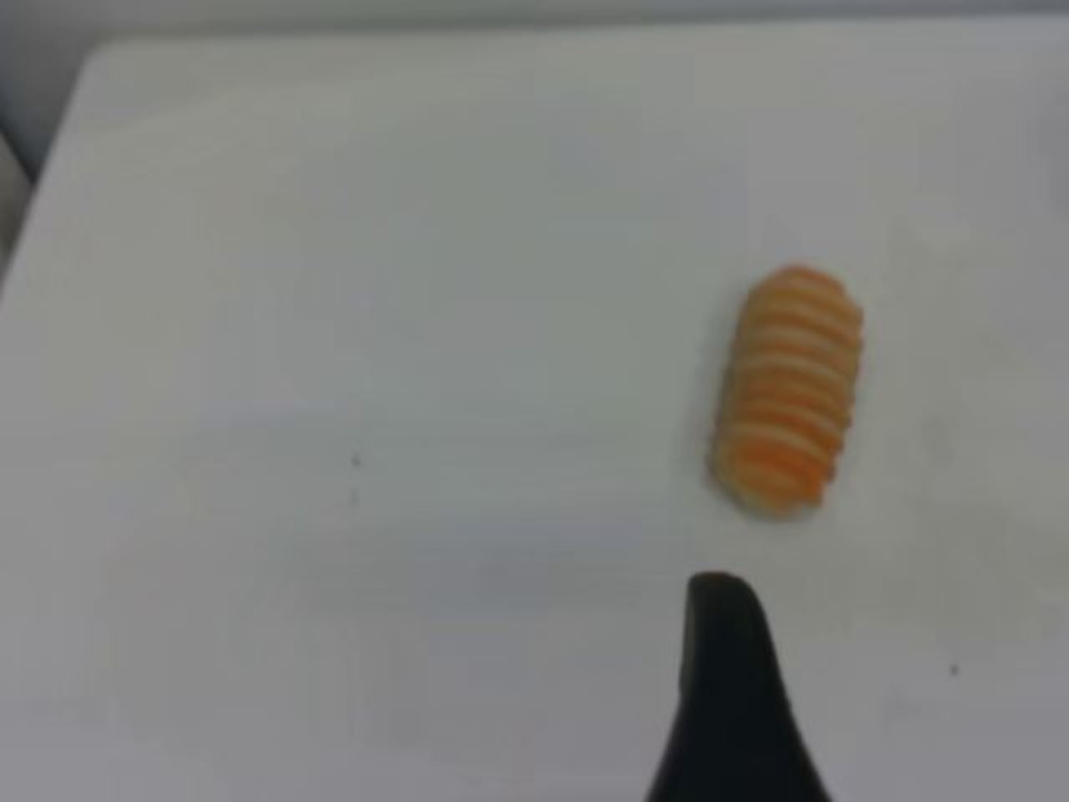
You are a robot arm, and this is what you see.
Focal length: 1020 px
Give me the width of the small ridged orange bun seen at (795, 355), please. [millimetres]
Answer: Approximately 62 mm.
How far away does the small ridged orange bun seen at (795, 355) sit from the point where this was shot in millimetres?
Answer: It's about 506 mm away.
